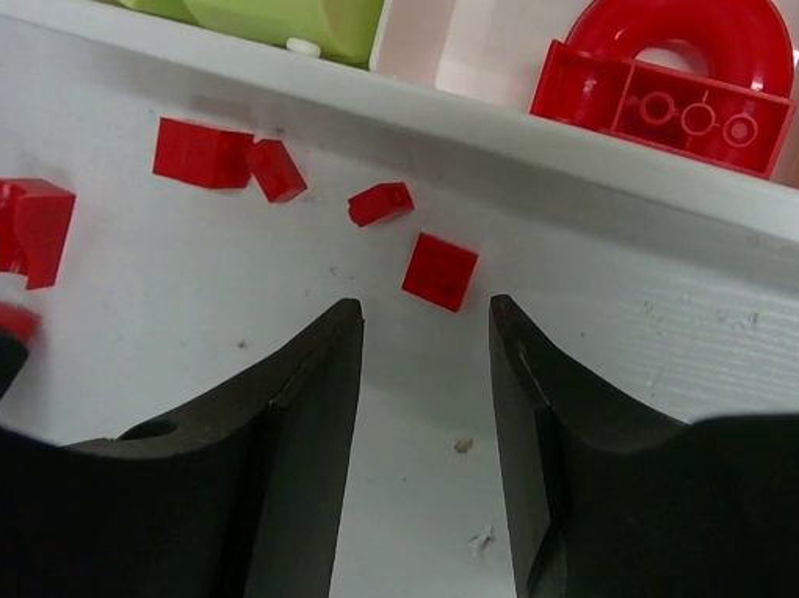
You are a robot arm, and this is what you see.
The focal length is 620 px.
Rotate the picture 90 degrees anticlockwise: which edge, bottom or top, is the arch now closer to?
Top

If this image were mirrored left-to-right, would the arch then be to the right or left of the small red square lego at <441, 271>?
Left

